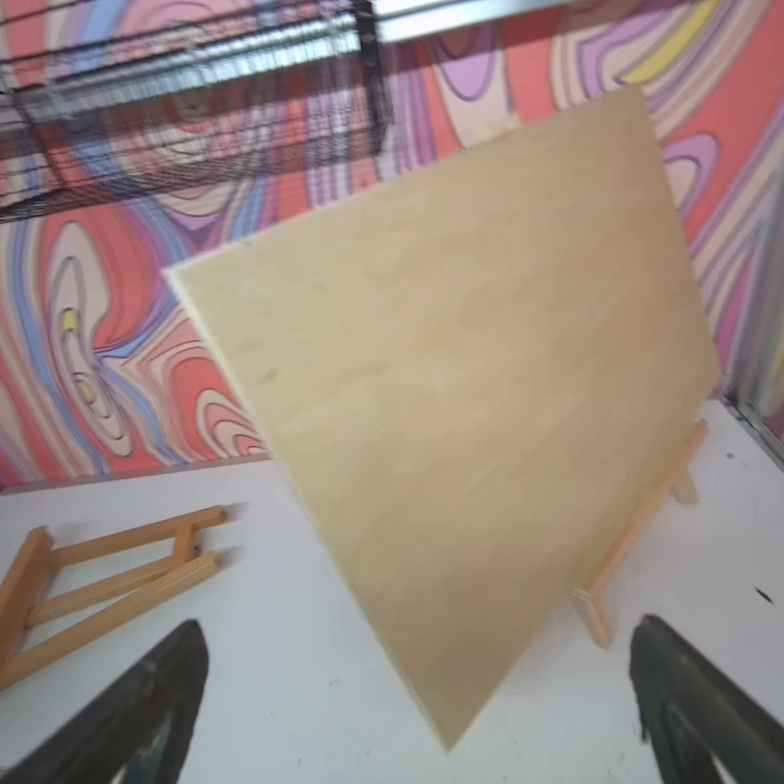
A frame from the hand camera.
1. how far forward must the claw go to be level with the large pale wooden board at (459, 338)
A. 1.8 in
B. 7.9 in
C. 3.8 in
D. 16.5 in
B
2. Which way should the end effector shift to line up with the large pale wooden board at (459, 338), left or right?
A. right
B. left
A
